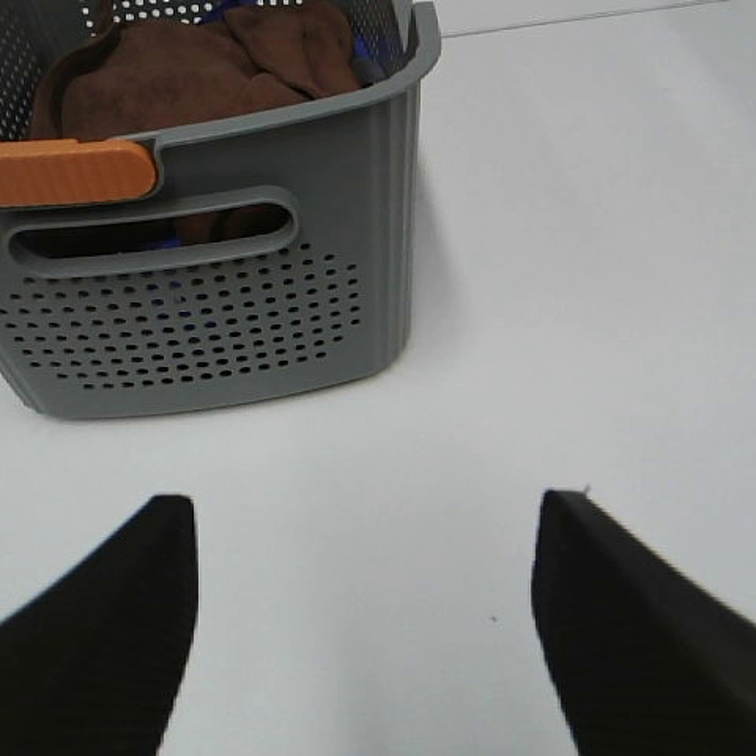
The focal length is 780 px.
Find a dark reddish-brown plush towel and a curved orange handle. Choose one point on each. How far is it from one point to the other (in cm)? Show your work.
Dark reddish-brown plush towel: at (178, 71), depth ≈ 43.3 cm
Curved orange handle: at (5, 172), depth ≈ 28.9 cm
Difference across the image ≈ 9.2 cm
Depth difference = 43.3 − 28.9 = 14.4 cm
Distance = √(difference across the image² + depth difference²) = √(9.2² + 14.4²) = 17.1 cm
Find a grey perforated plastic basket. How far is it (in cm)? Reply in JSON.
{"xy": [210, 331], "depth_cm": 38.1}
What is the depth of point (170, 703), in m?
0.107
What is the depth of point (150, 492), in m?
0.410
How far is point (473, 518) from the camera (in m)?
0.390
